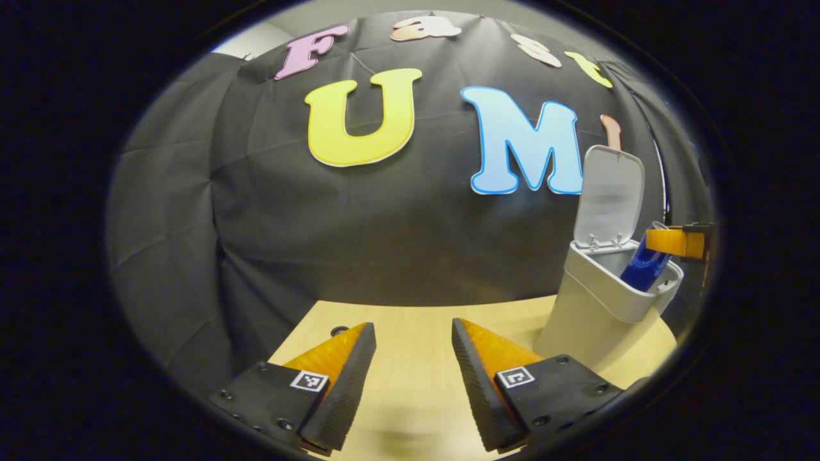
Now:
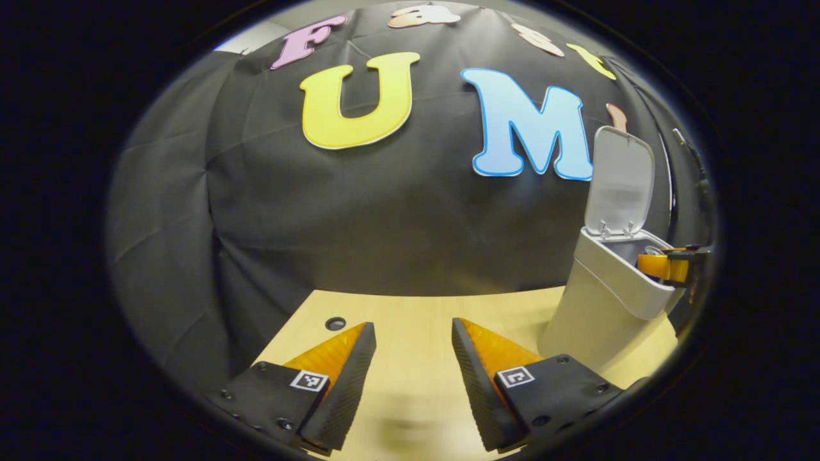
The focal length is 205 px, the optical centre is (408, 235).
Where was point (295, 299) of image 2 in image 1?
[299, 310]
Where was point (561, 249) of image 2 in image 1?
[555, 260]
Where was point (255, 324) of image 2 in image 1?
[258, 333]
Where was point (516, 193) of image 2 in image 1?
[511, 209]
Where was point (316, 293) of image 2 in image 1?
[320, 304]
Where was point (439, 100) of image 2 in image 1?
[440, 119]
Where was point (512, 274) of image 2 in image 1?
[508, 285]
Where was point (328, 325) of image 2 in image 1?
[332, 334]
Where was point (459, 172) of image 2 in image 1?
[458, 189]
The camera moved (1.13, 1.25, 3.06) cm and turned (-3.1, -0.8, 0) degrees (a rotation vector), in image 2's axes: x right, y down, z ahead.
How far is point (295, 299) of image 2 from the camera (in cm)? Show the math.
In image 1: (299, 310)
Lens distortion: too large to triangulate
Depth by eye ≈ 62.6 cm
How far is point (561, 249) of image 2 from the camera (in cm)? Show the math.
In image 1: (555, 260)
Lens distortion: too large to triangulate
Depth by eye ≈ 46.2 cm
